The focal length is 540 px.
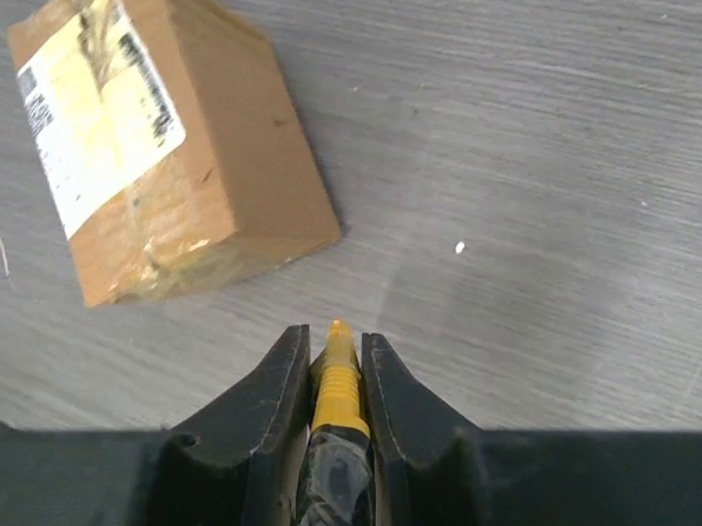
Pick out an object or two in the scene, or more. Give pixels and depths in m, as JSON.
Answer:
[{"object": "yellow utility knife", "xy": [336, 378], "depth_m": 0.112}]

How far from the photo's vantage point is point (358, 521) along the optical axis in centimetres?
7.8

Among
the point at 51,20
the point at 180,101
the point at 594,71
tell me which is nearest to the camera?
the point at 180,101

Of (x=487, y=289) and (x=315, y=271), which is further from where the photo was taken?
(x=315, y=271)

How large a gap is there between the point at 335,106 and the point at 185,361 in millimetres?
159

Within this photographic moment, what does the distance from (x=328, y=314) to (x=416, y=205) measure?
7.0 cm

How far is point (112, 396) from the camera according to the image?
0.310 metres

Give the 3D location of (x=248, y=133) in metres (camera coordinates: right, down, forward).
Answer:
(-0.041, -0.052, 0.217)

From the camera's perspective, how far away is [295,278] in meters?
0.281

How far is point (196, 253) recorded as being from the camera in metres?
0.193

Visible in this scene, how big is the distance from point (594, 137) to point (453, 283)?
91mm

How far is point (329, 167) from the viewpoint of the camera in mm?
278

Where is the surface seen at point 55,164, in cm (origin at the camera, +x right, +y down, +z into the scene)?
(-12.0, -4.0, 21.8)

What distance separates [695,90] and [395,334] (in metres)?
0.170

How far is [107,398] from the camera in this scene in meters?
0.311

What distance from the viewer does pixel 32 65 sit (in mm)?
222

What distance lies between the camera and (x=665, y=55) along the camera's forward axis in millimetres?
238
